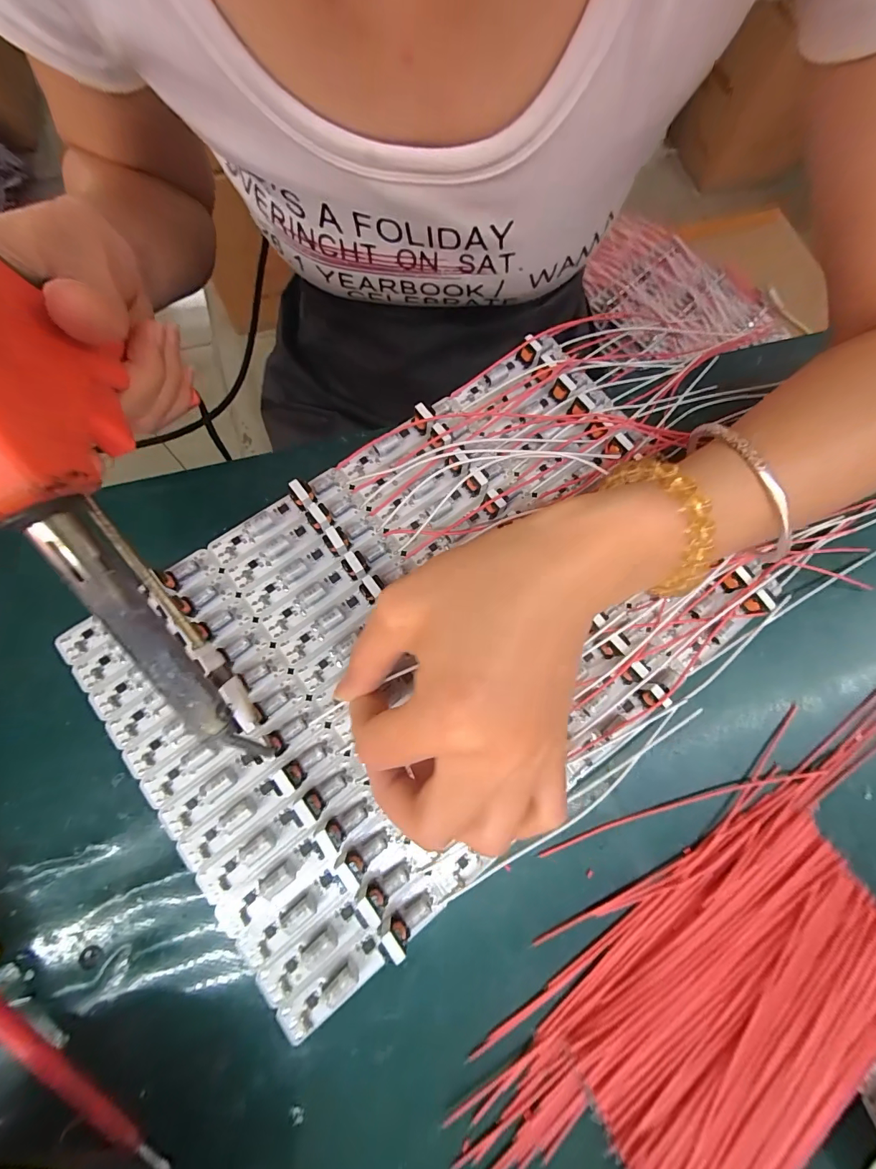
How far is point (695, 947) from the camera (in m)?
0.162
